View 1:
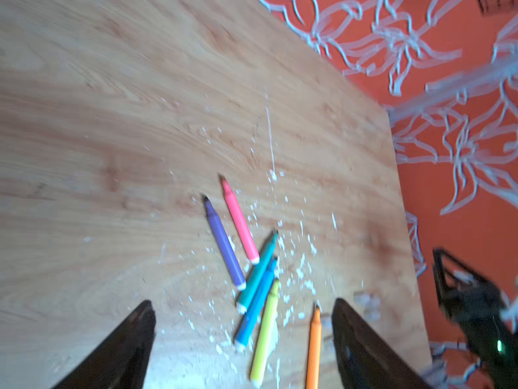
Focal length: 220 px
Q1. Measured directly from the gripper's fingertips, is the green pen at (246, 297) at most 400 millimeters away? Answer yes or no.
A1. Yes

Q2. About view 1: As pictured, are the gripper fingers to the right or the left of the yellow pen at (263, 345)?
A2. Left

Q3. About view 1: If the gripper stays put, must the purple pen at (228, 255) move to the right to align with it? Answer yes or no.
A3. Yes

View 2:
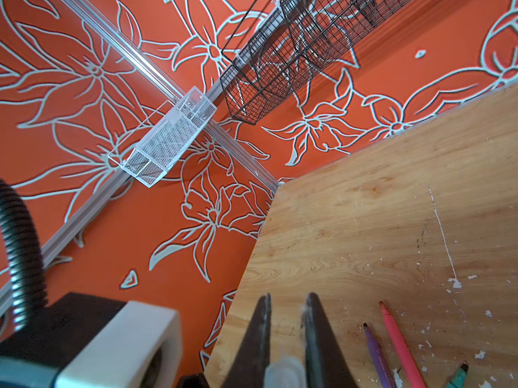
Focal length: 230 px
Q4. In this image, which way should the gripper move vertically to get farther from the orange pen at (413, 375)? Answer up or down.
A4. Up

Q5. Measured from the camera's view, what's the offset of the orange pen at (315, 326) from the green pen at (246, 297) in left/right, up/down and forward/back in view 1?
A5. 113 millimeters right, then 73 millimeters down, then 64 millimeters forward

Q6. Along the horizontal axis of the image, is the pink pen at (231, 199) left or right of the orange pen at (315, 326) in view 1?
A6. Left

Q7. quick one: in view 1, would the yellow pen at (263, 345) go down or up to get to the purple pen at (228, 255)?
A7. Up

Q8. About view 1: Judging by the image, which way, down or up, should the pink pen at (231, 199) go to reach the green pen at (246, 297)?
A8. Down

